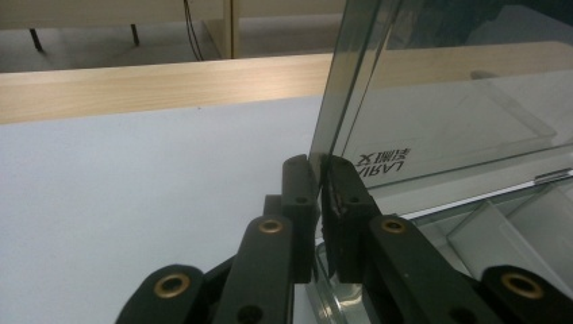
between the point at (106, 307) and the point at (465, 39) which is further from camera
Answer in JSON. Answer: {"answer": "point at (106, 307)"}
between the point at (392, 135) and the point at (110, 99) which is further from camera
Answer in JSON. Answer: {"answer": "point at (110, 99)"}
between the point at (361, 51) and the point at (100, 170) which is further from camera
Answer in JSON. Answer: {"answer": "point at (100, 170)"}
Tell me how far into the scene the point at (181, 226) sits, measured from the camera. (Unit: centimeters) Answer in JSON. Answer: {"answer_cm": 16.4}
